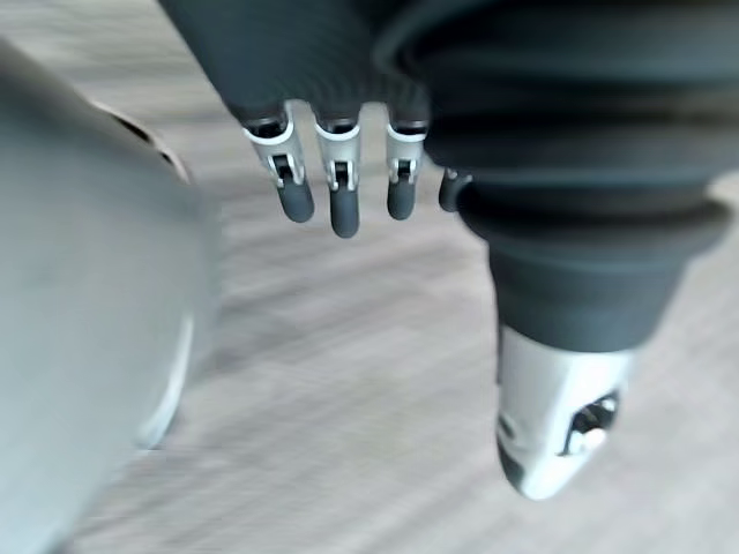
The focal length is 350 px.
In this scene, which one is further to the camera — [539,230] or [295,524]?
[295,524]

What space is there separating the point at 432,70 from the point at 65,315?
6.77 inches

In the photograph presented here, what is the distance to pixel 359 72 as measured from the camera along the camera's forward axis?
0.069 m

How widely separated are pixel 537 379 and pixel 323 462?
1.682ft

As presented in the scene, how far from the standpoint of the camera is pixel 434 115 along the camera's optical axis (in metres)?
0.068

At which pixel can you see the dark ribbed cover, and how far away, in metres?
(577,172), 0.052 metres

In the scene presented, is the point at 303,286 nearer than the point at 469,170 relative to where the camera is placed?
No

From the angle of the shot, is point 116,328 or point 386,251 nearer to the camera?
point 116,328

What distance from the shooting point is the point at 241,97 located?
0.275 ft

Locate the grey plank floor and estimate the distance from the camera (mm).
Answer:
[346,381], 554 mm

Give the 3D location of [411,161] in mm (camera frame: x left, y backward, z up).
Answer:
(-15, -166, 60)

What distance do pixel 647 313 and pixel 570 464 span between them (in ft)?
0.300

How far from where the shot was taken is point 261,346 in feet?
1.650

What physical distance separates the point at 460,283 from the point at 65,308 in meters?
0.570

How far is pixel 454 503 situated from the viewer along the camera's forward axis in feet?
2.077

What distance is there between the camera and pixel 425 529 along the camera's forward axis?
608 millimetres

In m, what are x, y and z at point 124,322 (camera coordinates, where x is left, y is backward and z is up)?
(0.128, -0.177, -0.017)

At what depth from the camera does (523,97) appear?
0.173 feet

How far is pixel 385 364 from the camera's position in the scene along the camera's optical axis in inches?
22.88
